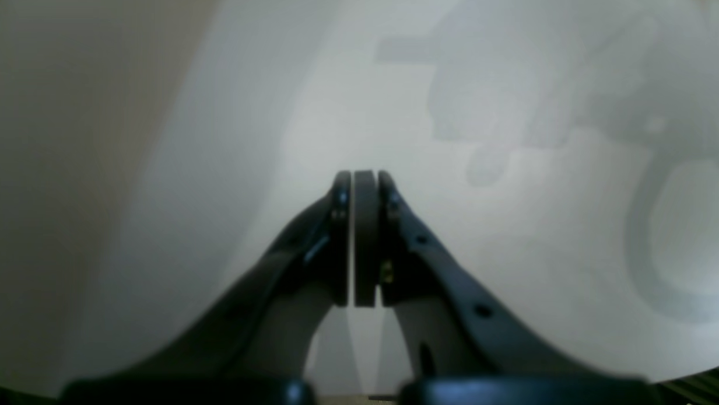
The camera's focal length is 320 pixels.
> Estimate the distance between the camera and point (98, 315). Give it in mm. Answer in JSON.
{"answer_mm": 201}
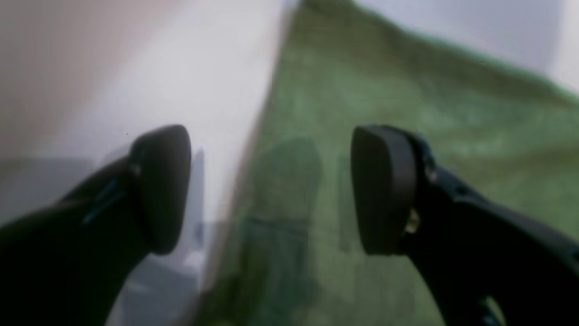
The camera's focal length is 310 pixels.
> Estimate the distance between the camera and point (464, 66). Give it in mm. Answer in JSON.
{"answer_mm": 160}
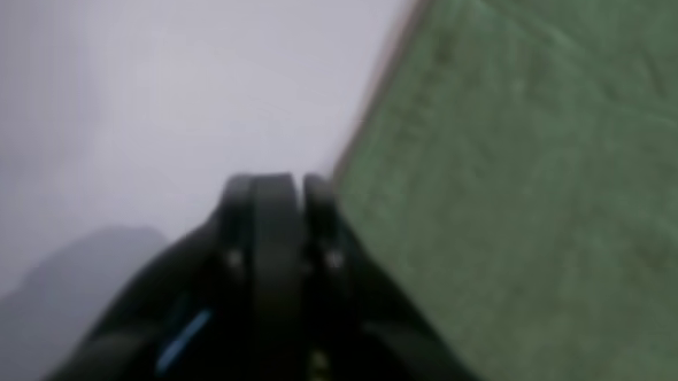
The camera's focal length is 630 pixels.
> Estimate the distance between the camera and point (262, 96). Give it in mm. Answer in JSON.
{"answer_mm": 166}
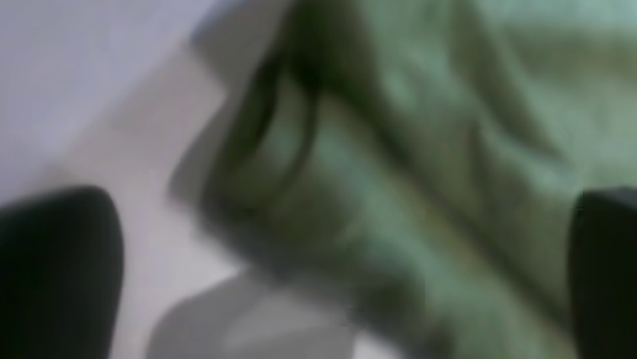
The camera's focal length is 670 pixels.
> Estimate the distance between the camera and point (234, 216). Give it in mm. Answer in JSON.
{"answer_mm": 127}
